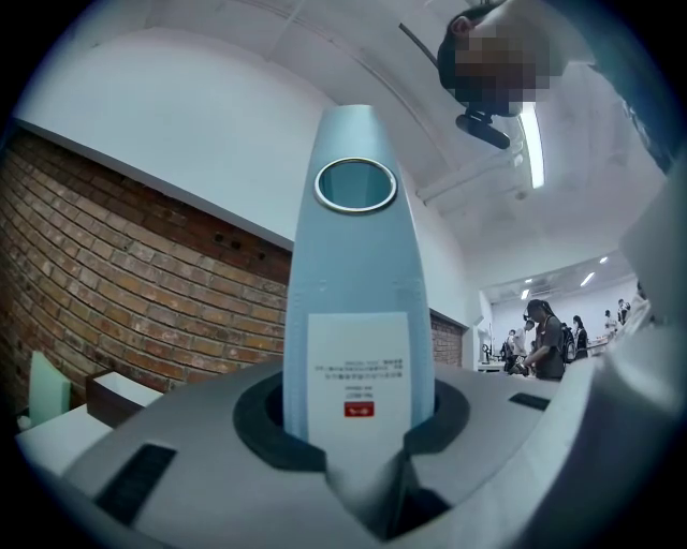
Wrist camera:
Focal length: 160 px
nearer the camera? pixel x=477, y=356 or pixel x=196, y=281
=> Pixel x=196, y=281.
Would pixel x=236, y=353 be farther from the viewpoint than pixel x=458, y=292?
=> No.
Which is closer to the camera if you compare pixel x=454, y=232 and pixel x=278, y=264?
=> Pixel x=278, y=264.
Checking: how far is pixel x=474, y=337 from my camera right now? Report lengths in feet.
=> 7 feet.
Any idea how far pixel x=458, y=292 is from pixel x=477, y=356? Report lengths in feet.
=> 4 feet.
